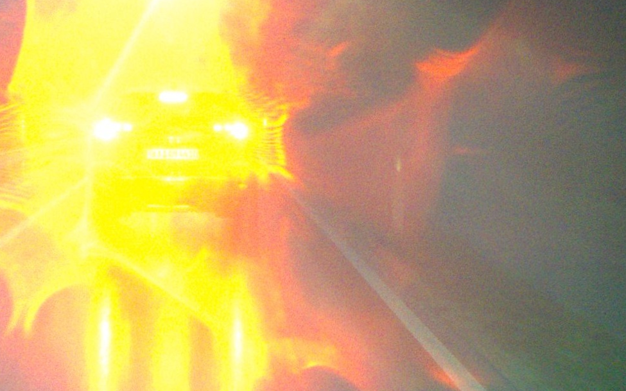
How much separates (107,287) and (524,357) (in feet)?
29.0

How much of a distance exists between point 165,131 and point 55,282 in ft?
5.88

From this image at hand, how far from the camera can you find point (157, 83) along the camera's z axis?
21.2 meters

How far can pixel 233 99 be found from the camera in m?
21.3

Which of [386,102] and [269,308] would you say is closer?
[269,308]

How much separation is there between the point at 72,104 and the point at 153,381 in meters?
2.75

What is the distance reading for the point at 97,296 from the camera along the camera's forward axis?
21141 mm

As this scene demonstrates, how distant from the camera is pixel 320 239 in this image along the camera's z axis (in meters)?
21.3

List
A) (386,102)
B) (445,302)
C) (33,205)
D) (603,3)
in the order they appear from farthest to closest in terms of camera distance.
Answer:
1. (603,3)
2. (386,102)
3. (33,205)
4. (445,302)

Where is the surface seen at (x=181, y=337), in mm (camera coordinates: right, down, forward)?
(-1271, 1358, 21227)

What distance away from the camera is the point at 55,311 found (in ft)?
69.3

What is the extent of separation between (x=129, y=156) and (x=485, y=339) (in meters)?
8.22

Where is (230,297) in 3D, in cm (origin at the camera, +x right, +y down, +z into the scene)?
(-79, 98, 2125)

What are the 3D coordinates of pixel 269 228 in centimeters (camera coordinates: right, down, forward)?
(-42, 31, 2125)

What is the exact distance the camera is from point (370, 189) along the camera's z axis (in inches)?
953

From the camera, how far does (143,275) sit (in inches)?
840

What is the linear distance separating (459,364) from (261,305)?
9.27m

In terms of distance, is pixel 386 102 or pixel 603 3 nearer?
pixel 386 102

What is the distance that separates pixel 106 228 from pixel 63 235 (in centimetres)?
43

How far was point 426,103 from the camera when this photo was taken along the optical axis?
2408cm

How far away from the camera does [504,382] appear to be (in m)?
11.1

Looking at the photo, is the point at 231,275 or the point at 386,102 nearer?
the point at 231,275

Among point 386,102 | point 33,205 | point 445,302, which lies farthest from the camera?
point 386,102
